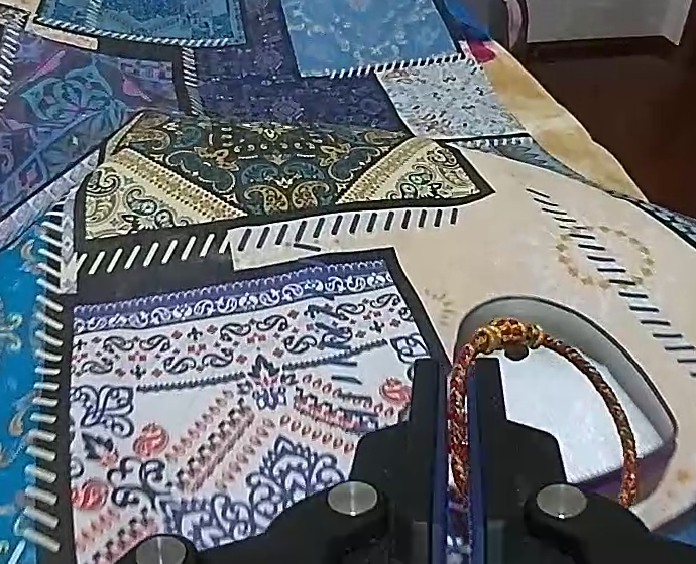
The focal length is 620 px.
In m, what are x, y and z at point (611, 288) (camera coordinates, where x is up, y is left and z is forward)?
(-0.005, -0.133, 0.295)

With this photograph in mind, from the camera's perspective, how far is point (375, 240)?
334 millimetres

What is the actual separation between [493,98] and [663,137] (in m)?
1.250

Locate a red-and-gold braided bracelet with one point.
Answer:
(608,392)

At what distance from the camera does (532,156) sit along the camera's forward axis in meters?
0.576

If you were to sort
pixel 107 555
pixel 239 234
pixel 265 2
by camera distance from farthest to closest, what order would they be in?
pixel 265 2 > pixel 239 234 > pixel 107 555

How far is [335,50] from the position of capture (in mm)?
669

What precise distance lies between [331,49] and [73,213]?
0.437m

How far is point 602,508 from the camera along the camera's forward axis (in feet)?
0.247

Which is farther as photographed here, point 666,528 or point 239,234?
point 239,234

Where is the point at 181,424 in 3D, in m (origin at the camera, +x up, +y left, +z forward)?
(-0.061, 0.072, 0.254)

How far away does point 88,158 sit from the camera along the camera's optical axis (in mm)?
399

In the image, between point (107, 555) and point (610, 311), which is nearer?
point (107, 555)

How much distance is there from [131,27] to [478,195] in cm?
50.1

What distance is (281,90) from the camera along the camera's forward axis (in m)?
0.629

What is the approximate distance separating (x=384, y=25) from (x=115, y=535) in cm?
63.8

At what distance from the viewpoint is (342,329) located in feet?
0.973

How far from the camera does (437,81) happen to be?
65.6 cm
